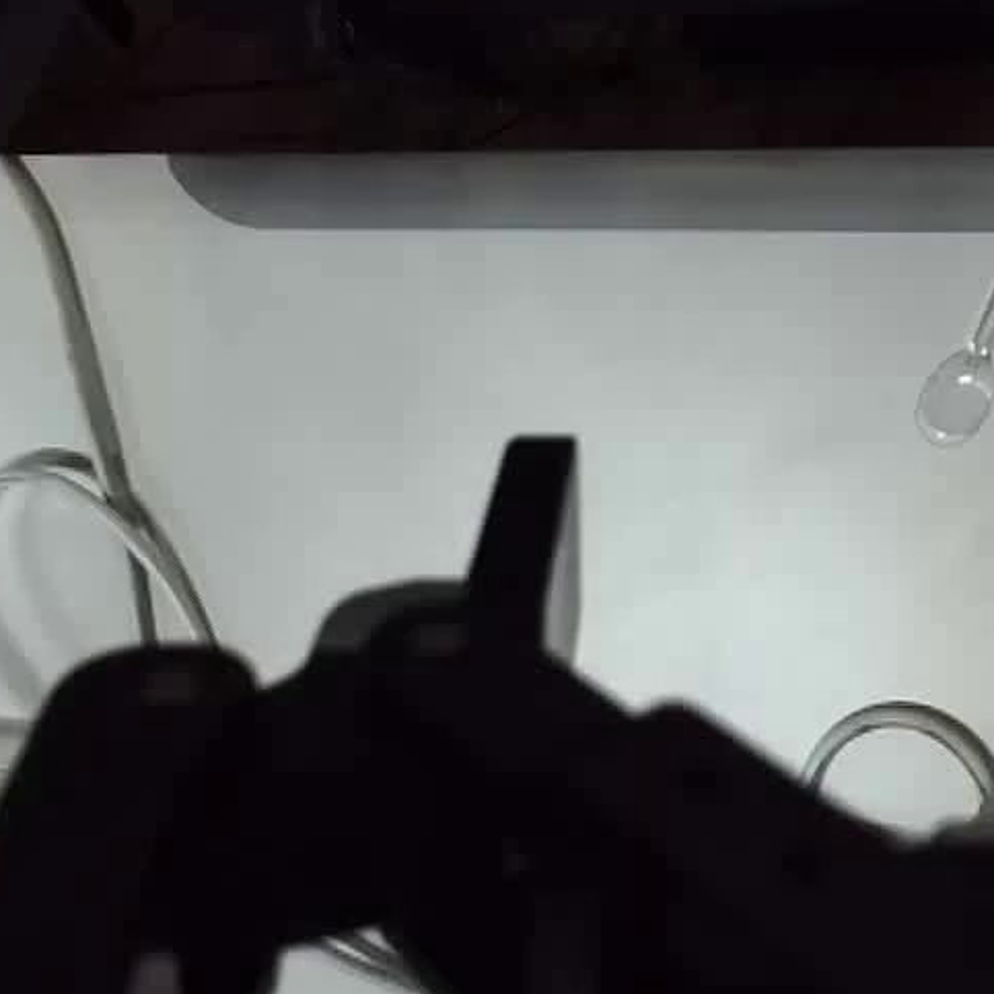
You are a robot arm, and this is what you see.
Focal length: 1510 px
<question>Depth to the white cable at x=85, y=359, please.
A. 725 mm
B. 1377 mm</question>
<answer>A. 725 mm</answer>
